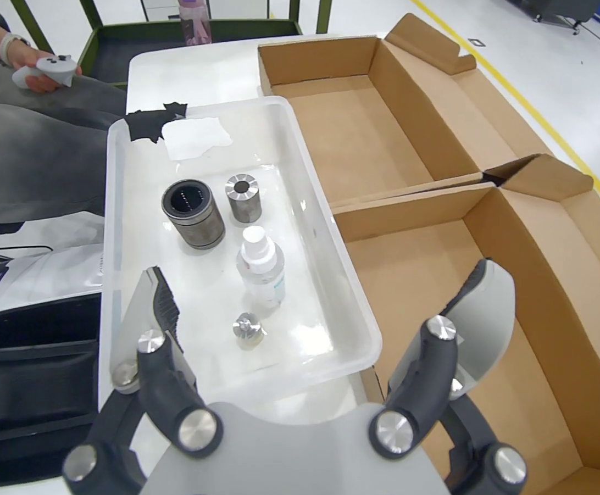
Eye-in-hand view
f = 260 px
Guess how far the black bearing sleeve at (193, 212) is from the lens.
26.6 cm
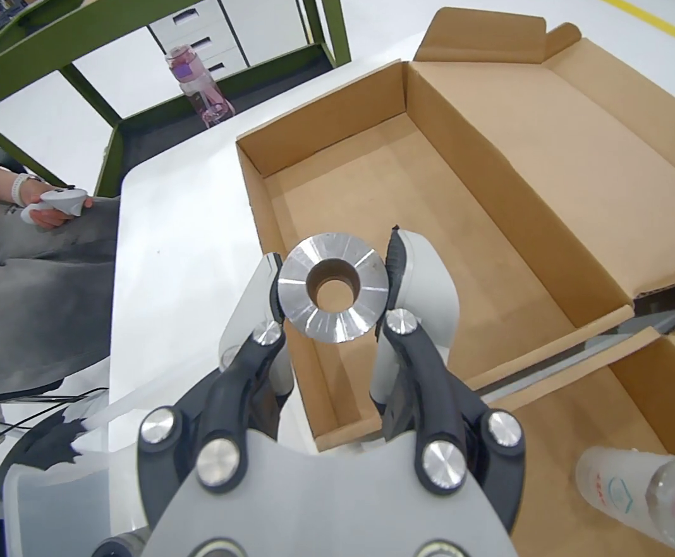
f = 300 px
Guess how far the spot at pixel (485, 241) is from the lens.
27.2 cm
